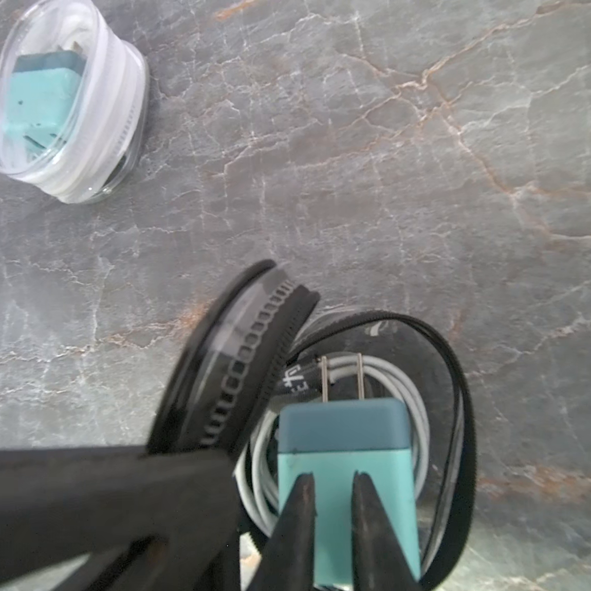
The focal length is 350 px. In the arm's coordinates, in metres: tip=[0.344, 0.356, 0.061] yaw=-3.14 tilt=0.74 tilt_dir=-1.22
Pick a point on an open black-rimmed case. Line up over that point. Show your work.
Open black-rimmed case: pixel (466, 427)
Where the gripper would land: (365, 461)
Offset right in the picture ≈ 0.039 m
Offset up in the picture ≈ 0.014 m
Picture right, in the arm's axes = (cos(yaw), sin(yaw)) = (cos(-3.14), sin(-3.14)) = (-1.000, -0.002)
Picture up, in the arm's axes = (-sin(yaw), cos(yaw)) = (0.002, -1.000)
Move = offset right × picture right + offset up × picture up = 0.039 × (-1.000, -0.002) + 0.014 × (0.002, -1.000) = (-0.039, -0.014) m
Goal = tip + move = (0.344, 0.356) + (-0.039, -0.014) = (0.305, 0.342) m
Distance to move = √((-0.039)² + (-0.014)²) = 0.041 m
Already lined up (within 0.02 m)? 0.041 ≥ 0.02, so no
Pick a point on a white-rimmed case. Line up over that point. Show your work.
White-rimmed case: pixel (68, 102)
Where the gripper would land: (365, 461)
Offset right in the picture ≈ -0.147 m
Offset up in the picture ≈ 0.160 m
Picture right, in the arm's axes = (cos(yaw), sin(yaw)) = (cos(-3.14), sin(-3.14)) = (-1.000, -0.002)
Picture up, in the arm's axes = (-sin(yaw), cos(yaw)) = (0.002, -1.000)
Move = offset right × picture right + offset up × picture up = -0.147 × (-1.000, -0.002) + 0.160 × (0.002, -1.000) = (0.147, -0.160) m
Goal = tip + move = (0.344, 0.356) + (0.147, -0.160) = (0.491, 0.196) m
Distance to move = √(0.147² + (-0.160)²) = 0.217 m
Already lined up (within 0.02 m)? 0.217 ≥ 0.02, so no
